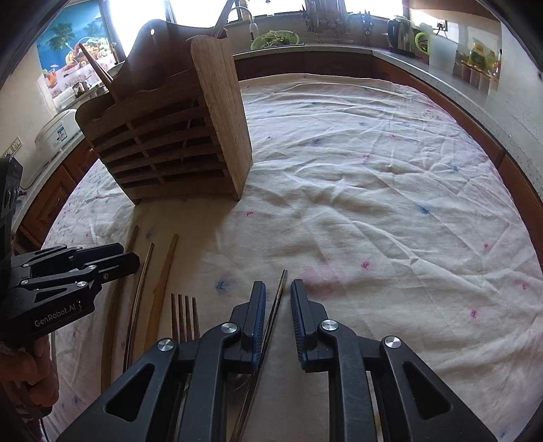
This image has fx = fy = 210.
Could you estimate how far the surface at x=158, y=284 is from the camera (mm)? 140 mm
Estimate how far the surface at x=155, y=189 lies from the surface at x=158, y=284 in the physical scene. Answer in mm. 99 mm
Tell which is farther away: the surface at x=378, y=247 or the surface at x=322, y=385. The surface at x=378, y=247
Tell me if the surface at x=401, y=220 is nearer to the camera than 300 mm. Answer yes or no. Yes
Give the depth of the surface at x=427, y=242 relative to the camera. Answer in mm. 127 mm
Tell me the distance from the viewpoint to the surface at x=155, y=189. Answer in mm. 183 mm
